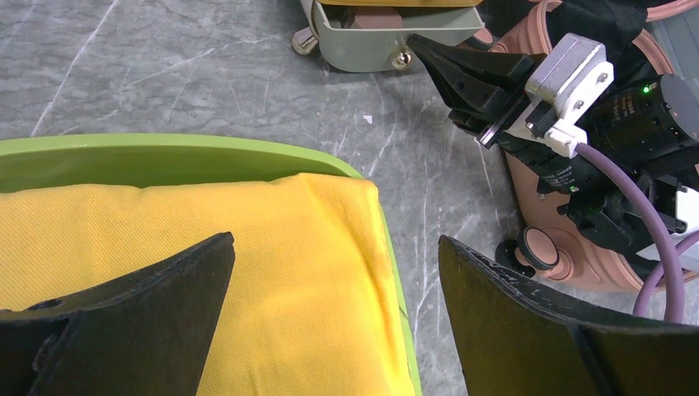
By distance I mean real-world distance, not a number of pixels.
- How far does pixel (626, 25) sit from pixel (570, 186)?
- 44.6 centimetres.
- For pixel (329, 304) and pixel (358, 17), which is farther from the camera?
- Pixel (358, 17).
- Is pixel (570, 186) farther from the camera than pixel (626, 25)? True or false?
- False.
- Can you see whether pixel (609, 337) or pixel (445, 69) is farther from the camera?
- Pixel (445, 69).
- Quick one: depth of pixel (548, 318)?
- 6.8 centimetres.
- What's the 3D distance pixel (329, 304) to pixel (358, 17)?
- 25.7 centimetres.
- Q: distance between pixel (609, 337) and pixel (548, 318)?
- 1.6 centimetres.
